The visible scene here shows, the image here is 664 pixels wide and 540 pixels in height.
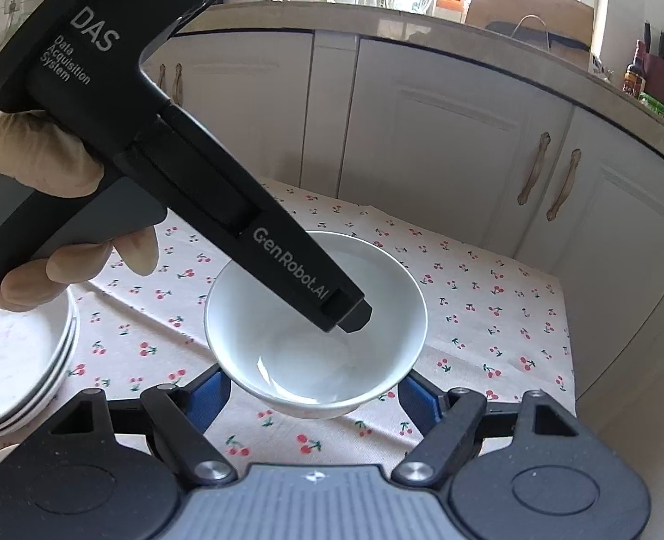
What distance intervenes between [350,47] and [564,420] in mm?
625

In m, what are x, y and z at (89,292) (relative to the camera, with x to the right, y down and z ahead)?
(-0.246, 0.020, 0.285)

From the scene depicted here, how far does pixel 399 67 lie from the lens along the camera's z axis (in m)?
0.509

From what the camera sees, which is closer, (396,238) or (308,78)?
(396,238)

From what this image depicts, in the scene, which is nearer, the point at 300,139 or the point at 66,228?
the point at 66,228

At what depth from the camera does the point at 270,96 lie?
62.6 centimetres

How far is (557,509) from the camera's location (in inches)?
1.38

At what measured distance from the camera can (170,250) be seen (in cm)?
34.9

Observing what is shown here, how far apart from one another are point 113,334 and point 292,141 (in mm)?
537

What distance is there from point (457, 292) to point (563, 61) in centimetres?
39.5

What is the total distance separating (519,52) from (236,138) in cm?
59.6

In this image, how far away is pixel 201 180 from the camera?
0.069 meters

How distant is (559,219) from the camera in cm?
52.5

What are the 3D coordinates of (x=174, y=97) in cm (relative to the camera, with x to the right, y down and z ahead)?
(-37.9, -43.0, 70.2)

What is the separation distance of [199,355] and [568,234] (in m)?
0.630

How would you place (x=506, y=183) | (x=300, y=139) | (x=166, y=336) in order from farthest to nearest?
(x=300, y=139) > (x=506, y=183) > (x=166, y=336)

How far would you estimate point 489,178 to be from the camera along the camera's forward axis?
1.822 ft

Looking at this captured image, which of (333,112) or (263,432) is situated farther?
(333,112)

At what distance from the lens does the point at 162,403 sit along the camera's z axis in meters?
0.079

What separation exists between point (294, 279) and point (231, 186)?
0.100 feet

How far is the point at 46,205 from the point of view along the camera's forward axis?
7.7 centimetres

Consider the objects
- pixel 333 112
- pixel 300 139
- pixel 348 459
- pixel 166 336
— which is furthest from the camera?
pixel 300 139

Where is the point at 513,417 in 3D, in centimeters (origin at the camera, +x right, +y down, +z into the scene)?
(5.4, 4.2, 8.4)
